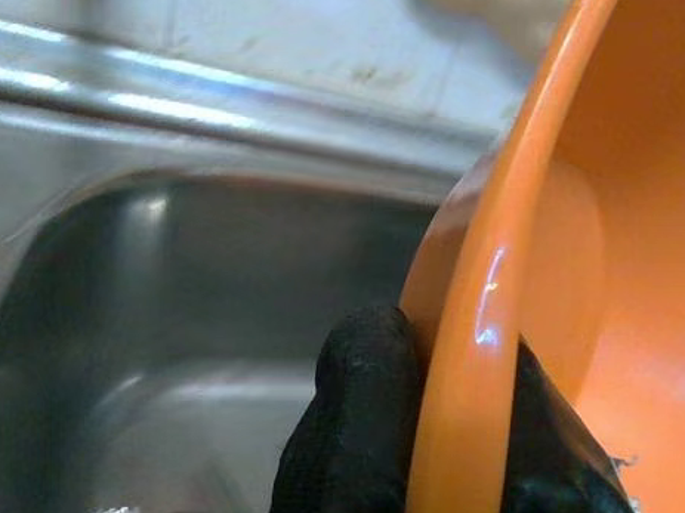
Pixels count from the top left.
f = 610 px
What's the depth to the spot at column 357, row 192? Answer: Approximately 33.8 centimeters.
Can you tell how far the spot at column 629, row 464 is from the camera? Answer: Approximately 16.6 centimeters.
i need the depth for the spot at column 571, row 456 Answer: Approximately 6.0 centimeters.
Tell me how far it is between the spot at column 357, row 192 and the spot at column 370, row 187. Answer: Approximately 4.2 centimeters.
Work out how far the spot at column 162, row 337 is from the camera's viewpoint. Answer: Approximately 32.5 centimeters.
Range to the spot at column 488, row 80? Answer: Approximately 41.7 centimeters.
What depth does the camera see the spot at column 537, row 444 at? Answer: Approximately 6.1 centimeters.
